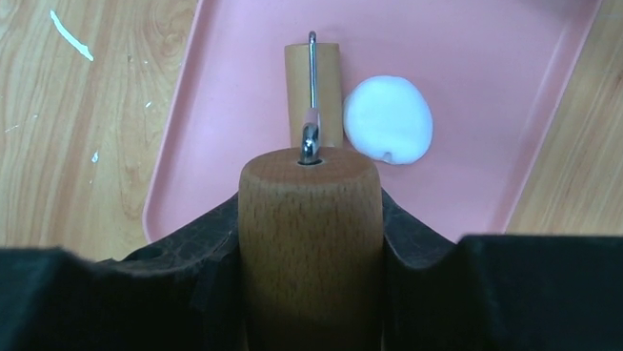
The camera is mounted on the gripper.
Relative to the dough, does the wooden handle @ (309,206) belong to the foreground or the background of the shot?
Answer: the foreground
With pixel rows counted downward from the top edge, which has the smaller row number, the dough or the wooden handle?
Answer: the dough
